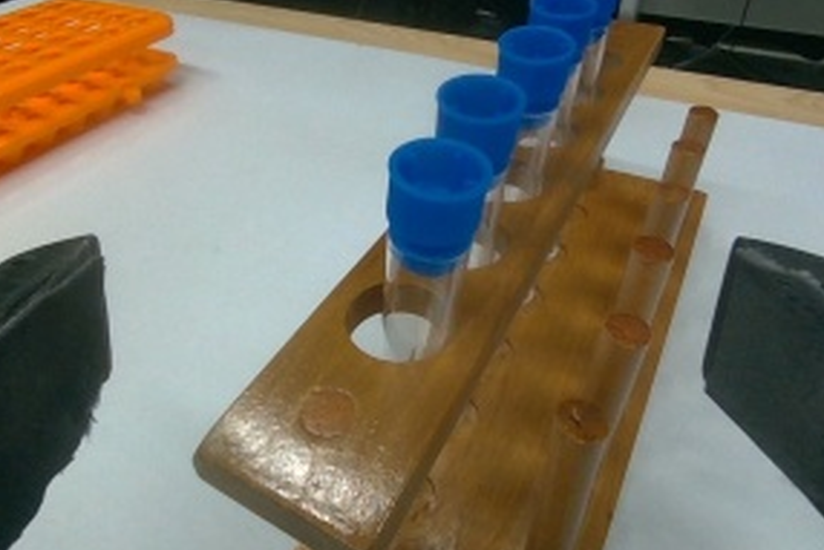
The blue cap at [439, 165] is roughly 0.5 inches across.
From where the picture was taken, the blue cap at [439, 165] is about 3.9 inches away.
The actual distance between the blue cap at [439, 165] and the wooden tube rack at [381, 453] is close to 1.9 inches.
